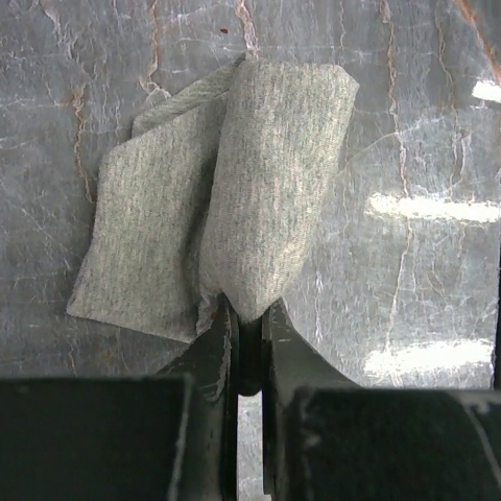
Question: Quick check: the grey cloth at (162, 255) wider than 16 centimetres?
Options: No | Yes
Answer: No

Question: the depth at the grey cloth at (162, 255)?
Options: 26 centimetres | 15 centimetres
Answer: 15 centimetres

